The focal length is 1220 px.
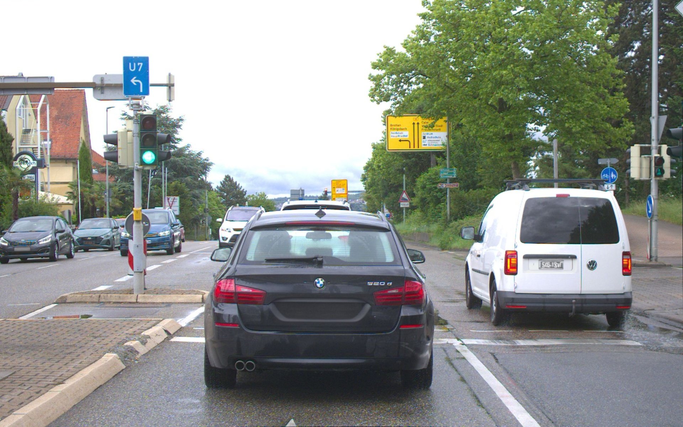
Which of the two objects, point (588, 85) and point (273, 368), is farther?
point (588, 85)

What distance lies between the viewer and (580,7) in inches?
1947

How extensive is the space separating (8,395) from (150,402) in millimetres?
1081

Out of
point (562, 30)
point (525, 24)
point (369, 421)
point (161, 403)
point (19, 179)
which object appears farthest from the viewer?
point (19, 179)

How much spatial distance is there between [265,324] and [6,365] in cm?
295

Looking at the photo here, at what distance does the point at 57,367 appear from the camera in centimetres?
1034

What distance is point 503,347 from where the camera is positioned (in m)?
13.4

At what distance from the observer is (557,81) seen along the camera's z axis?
5050cm

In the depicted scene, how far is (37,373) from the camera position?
10.0 metres

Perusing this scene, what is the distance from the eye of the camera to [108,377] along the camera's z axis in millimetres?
10228

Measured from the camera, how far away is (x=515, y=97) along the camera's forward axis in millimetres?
49406

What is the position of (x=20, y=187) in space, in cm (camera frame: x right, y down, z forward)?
(-1644, -110, 6280)

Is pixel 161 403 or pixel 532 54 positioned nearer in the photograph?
pixel 161 403

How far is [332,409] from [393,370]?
658 millimetres

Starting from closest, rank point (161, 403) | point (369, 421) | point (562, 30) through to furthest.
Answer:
point (369, 421) → point (161, 403) → point (562, 30)

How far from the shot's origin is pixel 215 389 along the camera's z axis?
8.88m

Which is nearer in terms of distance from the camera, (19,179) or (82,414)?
(82,414)

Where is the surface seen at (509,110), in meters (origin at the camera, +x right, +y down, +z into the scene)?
(7.50, -4.32, 53.55)

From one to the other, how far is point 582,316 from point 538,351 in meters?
2.37

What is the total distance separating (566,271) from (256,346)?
22.6ft

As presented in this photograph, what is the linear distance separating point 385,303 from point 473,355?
393cm

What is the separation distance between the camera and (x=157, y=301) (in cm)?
1905

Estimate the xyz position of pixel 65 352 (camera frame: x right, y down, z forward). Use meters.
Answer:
(-2.57, 1.34, 11.47)
